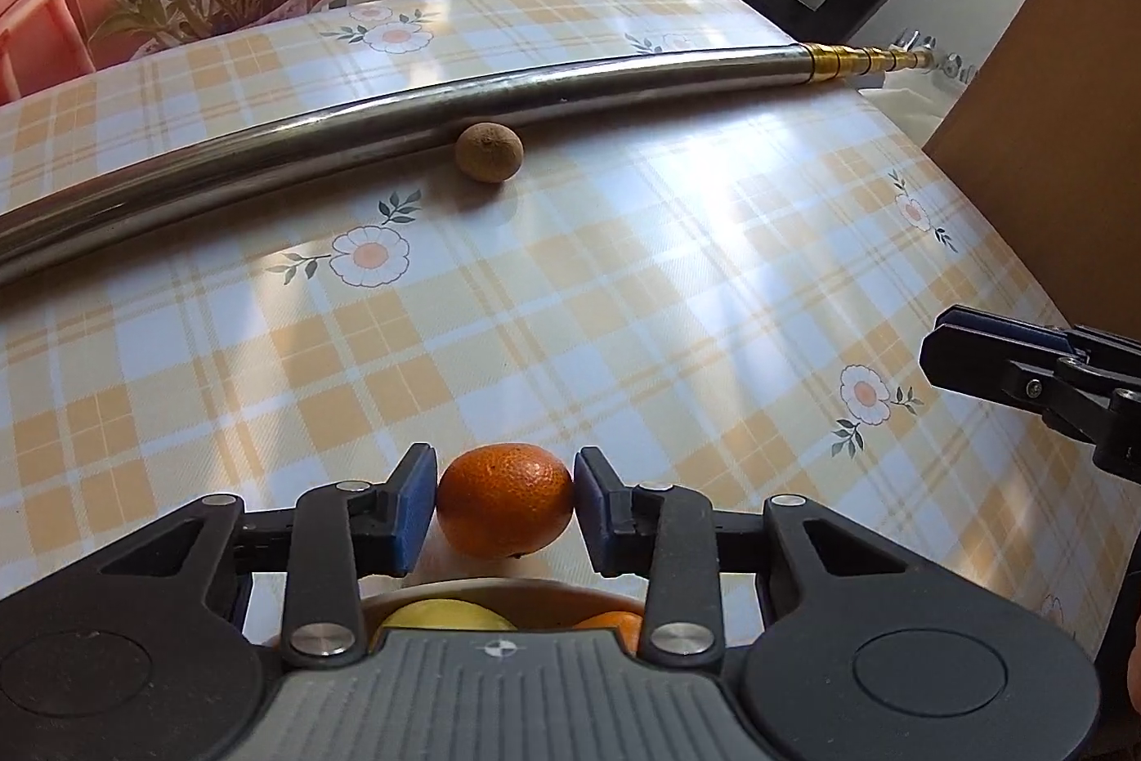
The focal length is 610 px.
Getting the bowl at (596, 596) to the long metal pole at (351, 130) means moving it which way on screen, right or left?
left

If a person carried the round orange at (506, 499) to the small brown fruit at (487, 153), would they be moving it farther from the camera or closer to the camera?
farther

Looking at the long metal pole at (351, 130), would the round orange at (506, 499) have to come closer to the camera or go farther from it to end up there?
farther

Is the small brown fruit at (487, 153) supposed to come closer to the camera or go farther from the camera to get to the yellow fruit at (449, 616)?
closer

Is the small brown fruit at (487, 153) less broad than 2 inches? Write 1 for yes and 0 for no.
1

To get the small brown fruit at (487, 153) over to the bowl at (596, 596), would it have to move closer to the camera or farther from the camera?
closer

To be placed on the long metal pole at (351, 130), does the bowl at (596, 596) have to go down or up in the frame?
up

